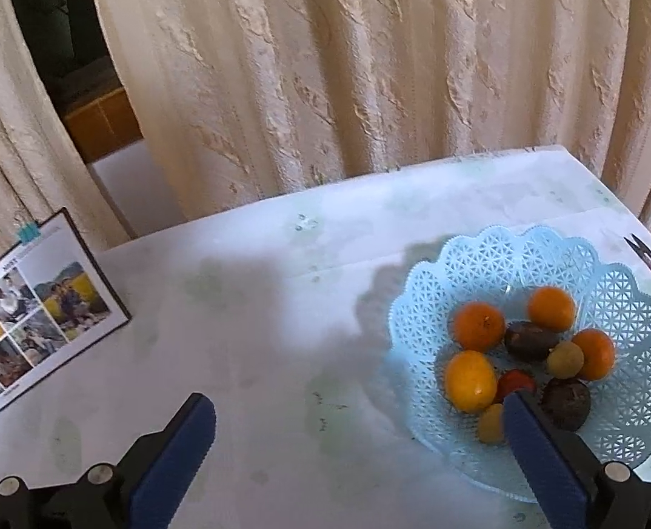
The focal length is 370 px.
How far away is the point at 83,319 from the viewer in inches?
13.69

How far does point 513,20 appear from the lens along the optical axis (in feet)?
1.716

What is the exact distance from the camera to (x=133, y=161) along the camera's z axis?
66.2 centimetres

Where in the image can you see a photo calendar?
(29,315)

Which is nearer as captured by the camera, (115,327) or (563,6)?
(115,327)

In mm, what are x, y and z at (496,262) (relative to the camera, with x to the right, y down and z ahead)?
(143, -3, 290)

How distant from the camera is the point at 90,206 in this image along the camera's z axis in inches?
23.82

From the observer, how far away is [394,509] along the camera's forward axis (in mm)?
205

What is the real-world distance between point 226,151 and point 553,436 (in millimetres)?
651

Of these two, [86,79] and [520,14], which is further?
[86,79]

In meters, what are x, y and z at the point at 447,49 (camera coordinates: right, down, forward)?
(0.180, -0.337, 0.488)

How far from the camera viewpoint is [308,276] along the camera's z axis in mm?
362

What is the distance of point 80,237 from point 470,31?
57.3 centimetres

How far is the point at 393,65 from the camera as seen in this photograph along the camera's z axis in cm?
59.2

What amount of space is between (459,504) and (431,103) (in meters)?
0.606

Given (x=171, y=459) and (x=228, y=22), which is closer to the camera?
(x=171, y=459)

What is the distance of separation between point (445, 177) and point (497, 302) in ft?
0.625

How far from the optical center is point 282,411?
0.272 m
